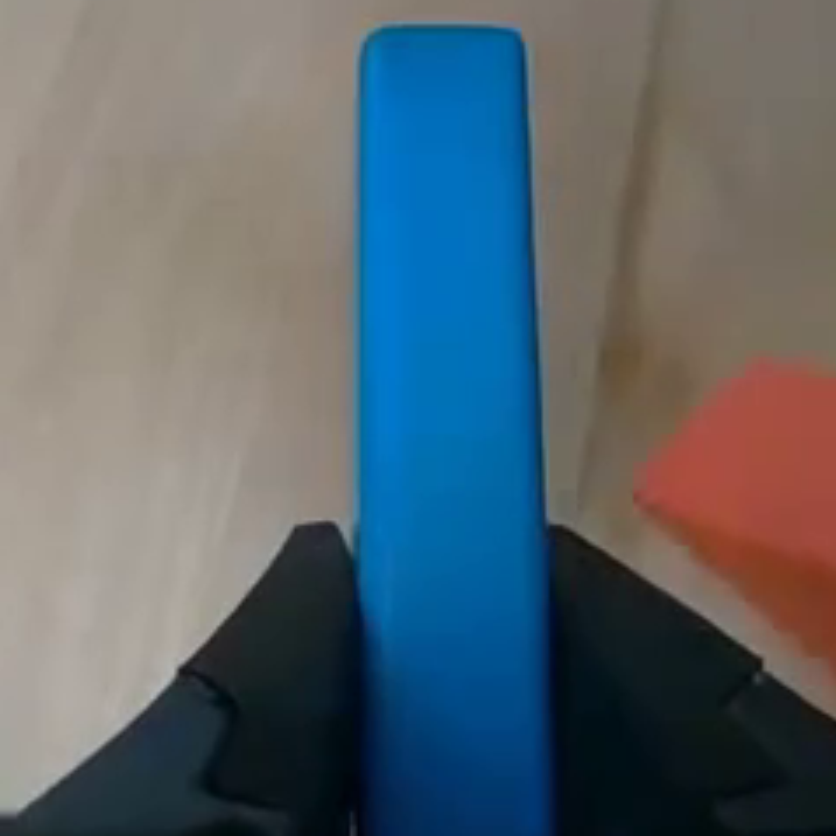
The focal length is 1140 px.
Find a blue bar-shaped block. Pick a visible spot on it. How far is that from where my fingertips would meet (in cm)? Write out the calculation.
Where the fingertips would meet: pixel (411, 603), depth ≈ 11.0 cm
Blue bar-shaped block: pixel (456, 753), depth ≈ 8.2 cm
Forward = object depth − fingertip depth = 8.2 − 11.0 = -2.8 cm
Right of the fingertips ≈ 0.1 cm
Down from the fingertips ≈ 0.6 cm
Distance = √(forward² + right² + down²) = √((-2.8)² + 0.1² + 0.6²) = 2.9 cm
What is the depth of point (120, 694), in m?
0.150
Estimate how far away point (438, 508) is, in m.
0.087
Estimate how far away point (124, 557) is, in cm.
15.7
